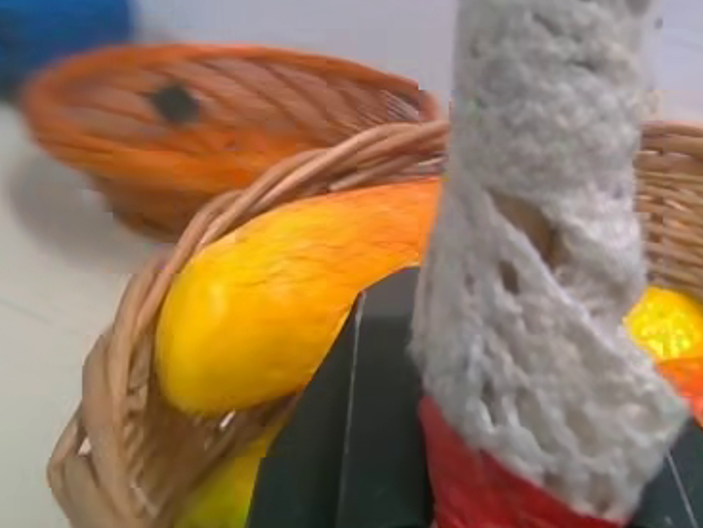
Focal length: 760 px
Measured from the camera, the mangoes at (295, 289) is 16.6 cm away.
Between the spot at pixel (369, 209) and the mangoes at (295, 289), the distance is 2.9 cm.
In this photo, of the spot at pixel (373, 264) and the spot at pixel (237, 77), the more distant one is the spot at pixel (237, 77).
